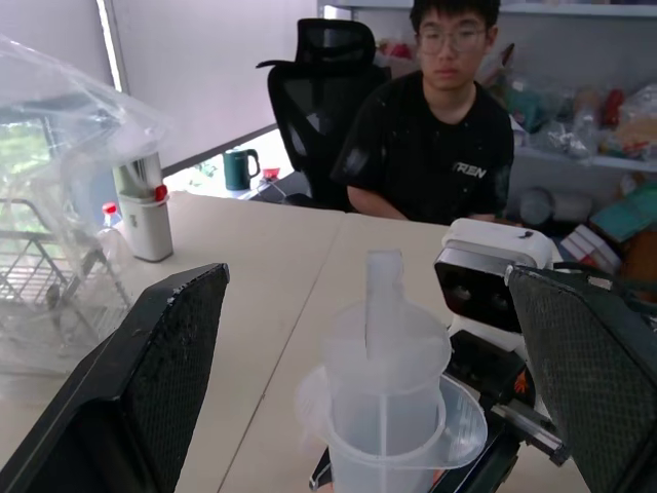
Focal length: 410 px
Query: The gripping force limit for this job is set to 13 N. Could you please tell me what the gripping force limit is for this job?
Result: The gripping force limit for this job is 13 N.
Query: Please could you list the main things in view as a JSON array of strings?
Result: ["black gripper fingers", "translucent plastic vessel", "white and black device", "pale table", "person in a black T-shirt", "black mesh office chair", "dark green mug", "wire rack", "clear plastic sheeting", "bottle with a red cap", "white holder", "shelves with assorted items"]
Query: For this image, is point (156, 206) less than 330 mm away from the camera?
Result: No
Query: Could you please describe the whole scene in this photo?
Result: Two black gripper fingers frame a pale tabletop, with a translucent plastic vessel between them and a white and black device beside it. A person in glasses and a black T-shirt sits behind the table, next to a black mesh office chair. Shelves holding assorted items are in the background, and a wire rack and clear plastic sheeting are on the left.
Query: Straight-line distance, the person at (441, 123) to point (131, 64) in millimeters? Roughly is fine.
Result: 789
